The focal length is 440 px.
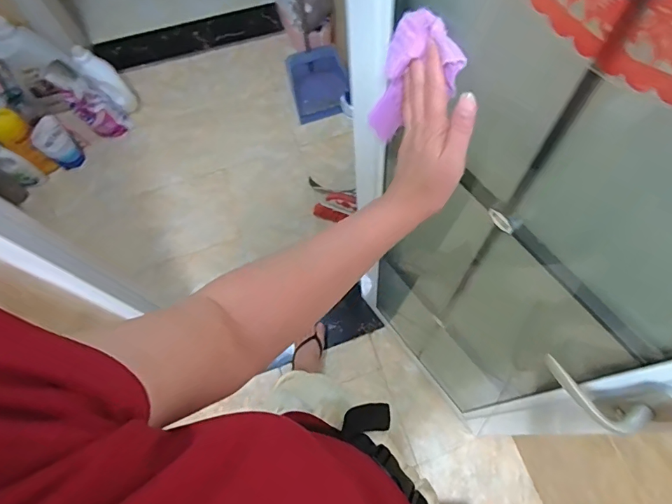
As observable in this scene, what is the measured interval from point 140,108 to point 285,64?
576 millimetres

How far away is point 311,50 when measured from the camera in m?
1.716

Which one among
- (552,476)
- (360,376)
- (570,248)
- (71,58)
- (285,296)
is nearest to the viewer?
(285,296)

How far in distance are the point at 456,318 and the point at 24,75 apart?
5.357ft

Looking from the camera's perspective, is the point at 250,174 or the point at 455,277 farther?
the point at 250,174

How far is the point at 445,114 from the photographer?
1.264ft

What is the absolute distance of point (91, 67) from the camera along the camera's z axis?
1.597m

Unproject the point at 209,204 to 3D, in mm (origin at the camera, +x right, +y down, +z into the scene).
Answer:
(-435, -167, 1592)

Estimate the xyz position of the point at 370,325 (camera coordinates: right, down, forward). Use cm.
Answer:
(11.5, 23.6, 138.6)

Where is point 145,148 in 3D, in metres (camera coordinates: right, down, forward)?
(-0.677, -0.373, 1.664)

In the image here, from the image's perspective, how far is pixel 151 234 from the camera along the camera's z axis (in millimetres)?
1568

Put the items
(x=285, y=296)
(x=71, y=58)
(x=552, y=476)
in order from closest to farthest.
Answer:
1. (x=285, y=296)
2. (x=552, y=476)
3. (x=71, y=58)

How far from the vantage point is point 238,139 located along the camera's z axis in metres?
1.658

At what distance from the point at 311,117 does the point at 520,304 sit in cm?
102.2

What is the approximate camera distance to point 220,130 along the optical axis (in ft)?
5.483

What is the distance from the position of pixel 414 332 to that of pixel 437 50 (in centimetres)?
106.3

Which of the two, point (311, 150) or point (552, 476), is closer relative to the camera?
point (552, 476)

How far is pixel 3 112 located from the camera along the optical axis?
1.442 meters

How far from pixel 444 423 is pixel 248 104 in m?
1.327

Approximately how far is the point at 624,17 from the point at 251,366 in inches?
14.33

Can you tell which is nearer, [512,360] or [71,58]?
[512,360]

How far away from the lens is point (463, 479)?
1.190 meters

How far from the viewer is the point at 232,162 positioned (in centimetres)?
163.7
